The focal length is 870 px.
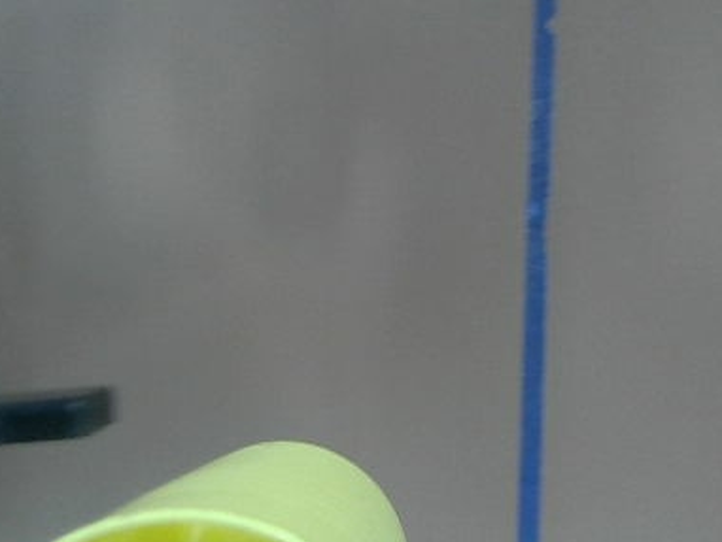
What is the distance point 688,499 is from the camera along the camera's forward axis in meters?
0.387

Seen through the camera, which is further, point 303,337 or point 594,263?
point 303,337

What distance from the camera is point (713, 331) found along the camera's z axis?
0.374 m

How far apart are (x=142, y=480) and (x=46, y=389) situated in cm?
7.8

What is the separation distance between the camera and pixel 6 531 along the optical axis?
20.53 inches

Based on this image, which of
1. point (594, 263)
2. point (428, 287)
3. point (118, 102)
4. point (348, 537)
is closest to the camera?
point (348, 537)

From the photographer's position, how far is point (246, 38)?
43.2 cm

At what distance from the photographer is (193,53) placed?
0.444m

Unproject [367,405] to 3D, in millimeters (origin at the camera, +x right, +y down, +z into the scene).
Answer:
(3, 65, 433)

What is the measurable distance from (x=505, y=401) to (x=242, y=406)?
0.450ft

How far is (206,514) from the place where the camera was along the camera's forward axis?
0.515 ft

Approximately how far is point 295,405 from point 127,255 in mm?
123

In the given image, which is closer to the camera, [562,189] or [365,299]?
[562,189]

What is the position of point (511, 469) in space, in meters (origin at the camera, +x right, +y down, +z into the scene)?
(0.069, 0.091, 0.412)

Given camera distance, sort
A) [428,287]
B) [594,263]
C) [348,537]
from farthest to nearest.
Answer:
[428,287] > [594,263] > [348,537]

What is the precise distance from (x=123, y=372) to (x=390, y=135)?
20.0 cm

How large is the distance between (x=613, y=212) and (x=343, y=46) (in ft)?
0.489

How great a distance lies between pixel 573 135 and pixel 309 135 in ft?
0.418

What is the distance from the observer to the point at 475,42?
394 mm

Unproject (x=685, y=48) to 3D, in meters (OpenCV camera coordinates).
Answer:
(0.137, -0.094, 0.364)

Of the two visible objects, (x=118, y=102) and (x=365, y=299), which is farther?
(x=118, y=102)

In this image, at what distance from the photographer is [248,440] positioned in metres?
0.458

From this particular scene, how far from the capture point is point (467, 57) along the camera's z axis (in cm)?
39.5
